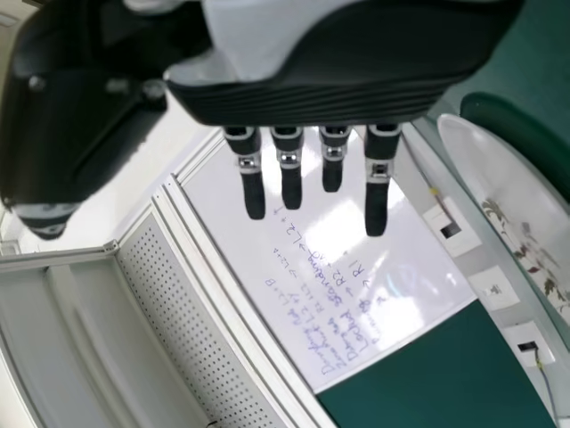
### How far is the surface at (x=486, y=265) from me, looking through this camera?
About 26.4 in

